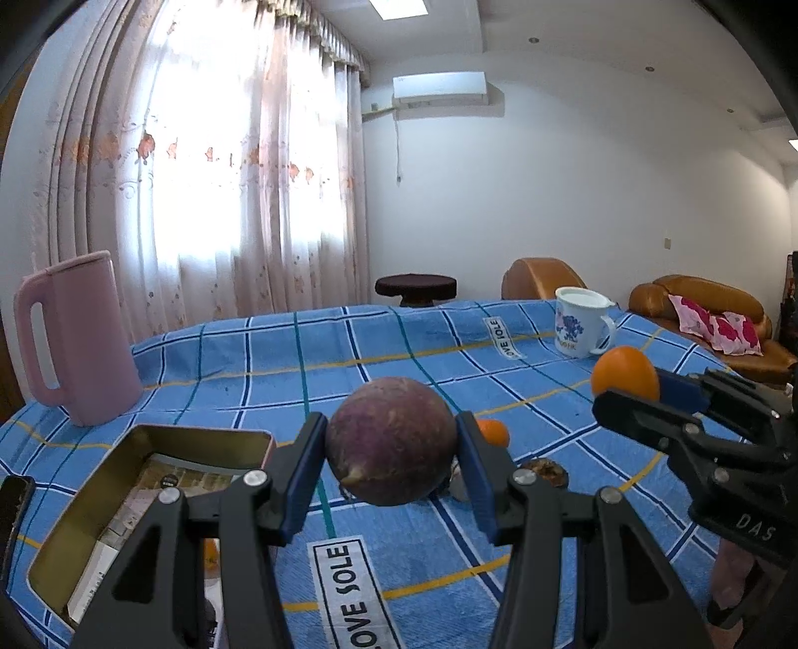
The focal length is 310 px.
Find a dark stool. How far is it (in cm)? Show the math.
Position in the image: (415, 286)
Edges: (375, 290), (457, 290)
Apparent size = 457 - 375 = 82 px
Real size: about 58.4 cm
Distance = focal length * real size / apparent size = 310 * 58.4 / 82 = 220.8 cm
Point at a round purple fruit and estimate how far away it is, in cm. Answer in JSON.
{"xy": [391, 440], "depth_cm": 9.1}
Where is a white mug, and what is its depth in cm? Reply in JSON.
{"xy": [578, 322], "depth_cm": 40.7}
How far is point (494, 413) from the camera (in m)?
0.303
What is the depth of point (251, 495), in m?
0.067
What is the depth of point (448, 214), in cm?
237.6
